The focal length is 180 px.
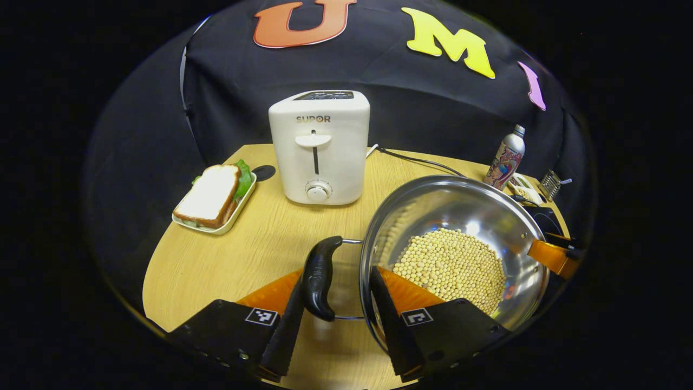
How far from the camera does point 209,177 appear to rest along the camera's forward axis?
0.710 feet

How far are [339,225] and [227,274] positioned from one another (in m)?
0.159

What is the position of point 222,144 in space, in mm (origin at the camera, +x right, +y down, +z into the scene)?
(-399, -199, 435)

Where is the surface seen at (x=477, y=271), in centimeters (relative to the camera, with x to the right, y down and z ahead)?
(17.2, 10.9, 15.7)

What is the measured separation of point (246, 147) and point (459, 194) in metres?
0.484

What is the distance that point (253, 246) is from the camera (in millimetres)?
182

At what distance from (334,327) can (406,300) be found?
8.7cm

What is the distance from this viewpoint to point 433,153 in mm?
519

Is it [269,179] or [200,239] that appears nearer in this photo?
[200,239]

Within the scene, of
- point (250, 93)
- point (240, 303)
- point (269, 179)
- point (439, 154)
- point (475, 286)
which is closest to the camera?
point (240, 303)

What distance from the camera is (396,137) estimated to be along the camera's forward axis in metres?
0.485

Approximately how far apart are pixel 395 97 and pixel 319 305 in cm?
52.9

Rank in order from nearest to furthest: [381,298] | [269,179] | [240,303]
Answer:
1. [240,303]
2. [381,298]
3. [269,179]

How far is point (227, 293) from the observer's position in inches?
5.05

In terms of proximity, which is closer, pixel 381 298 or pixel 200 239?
pixel 381 298

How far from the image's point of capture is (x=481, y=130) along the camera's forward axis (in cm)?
42.4

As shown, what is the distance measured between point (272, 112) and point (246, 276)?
0.204 m

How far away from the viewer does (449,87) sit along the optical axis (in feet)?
1.165

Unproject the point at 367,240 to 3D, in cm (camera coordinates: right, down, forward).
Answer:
(1.9, 4.0, 13.9)

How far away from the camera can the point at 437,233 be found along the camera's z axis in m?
0.205

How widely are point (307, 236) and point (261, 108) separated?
43.4 centimetres

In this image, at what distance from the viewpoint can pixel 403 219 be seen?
0.191 meters

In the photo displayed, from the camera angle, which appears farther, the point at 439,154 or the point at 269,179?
the point at 439,154
